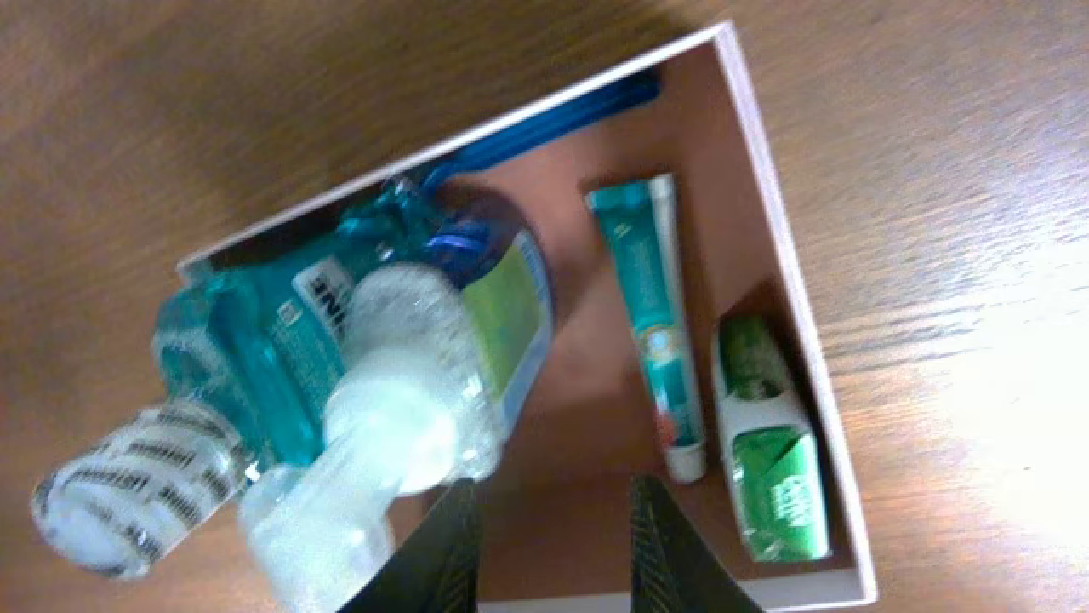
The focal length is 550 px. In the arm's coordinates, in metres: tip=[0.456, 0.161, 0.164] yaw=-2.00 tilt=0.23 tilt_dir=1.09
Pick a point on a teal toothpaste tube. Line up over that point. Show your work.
Teal toothpaste tube: pixel (633, 206)
Going straight down, the gripper lands at: (626, 240)
Gap right in the image: about 0.001 m
Gap up in the image: about 0.014 m
Image right, in the arm's axes = (cos(yaw), sin(yaw)) = (cos(-2.00), sin(-2.00)) = (-0.416, -0.909)
Image up, in the arm's axes = (-sin(yaw), cos(yaw)) = (0.909, -0.416)
Move = gap right * image right + gap up * image up = 0.001 * (-0.416, -0.909) + 0.014 * (0.909, -0.416) = (0.012, -0.007) m
Target = tip + move = (0.456, 0.161) + (0.012, -0.007) = (0.468, 0.154) m
Distance to move = sqrt(0.012^2 + (-0.007)^2) = 0.014 m
Already lined up (within 0.02 m)? 0.014 < 0.02, so yes
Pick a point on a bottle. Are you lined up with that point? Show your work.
Bottle: pixel (247, 339)
Going straight down, the gripper lands at: (626, 240)
Gap right in the image: about -0.096 m
Gap up in the image: about -0.001 m
Image right, in the arm's axes = (cos(yaw), sin(yaw)) = (cos(-2.00), sin(-2.00)) = (-0.416, -0.909)
Image up, in the arm's axes = (-sin(yaw), cos(yaw)) = (0.909, -0.416)
Move = gap right * image right + gap up * image up = -0.096 * (-0.416, -0.909) + (-0.001) * (0.909, -0.416) = (0.039, 0.088) m
Target = tip + move = (0.456, 0.161) + (0.039, 0.088) = (0.495, 0.249) m
Distance to move = sqrt(0.039^2 + 0.088^2) = 0.096 m
Lined up (within 0.02 m)? 0.096 >= 0.02, so no
